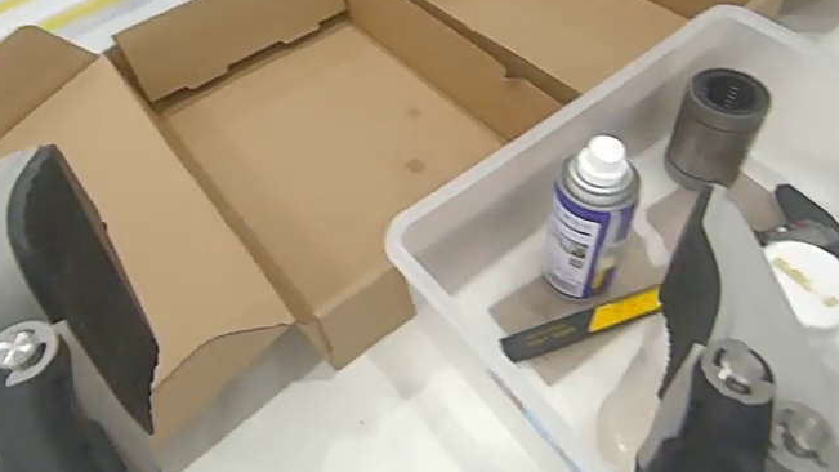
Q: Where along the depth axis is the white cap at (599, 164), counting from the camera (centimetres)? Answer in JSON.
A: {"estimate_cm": 30.7}
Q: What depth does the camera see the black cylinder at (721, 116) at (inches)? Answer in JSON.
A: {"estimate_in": 14.9}
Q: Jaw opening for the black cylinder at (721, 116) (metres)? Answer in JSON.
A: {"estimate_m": 0.049}
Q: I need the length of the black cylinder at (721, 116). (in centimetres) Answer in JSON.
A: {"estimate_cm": 8.3}
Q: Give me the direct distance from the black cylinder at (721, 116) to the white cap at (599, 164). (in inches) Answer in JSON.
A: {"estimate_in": 4.9}
